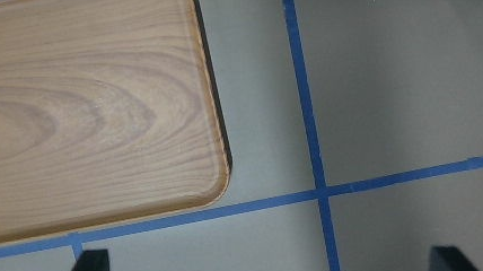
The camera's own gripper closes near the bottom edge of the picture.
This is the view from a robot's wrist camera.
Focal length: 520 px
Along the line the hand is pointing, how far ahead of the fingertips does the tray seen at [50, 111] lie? 12 in
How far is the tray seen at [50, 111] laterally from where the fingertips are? Left by 7 in
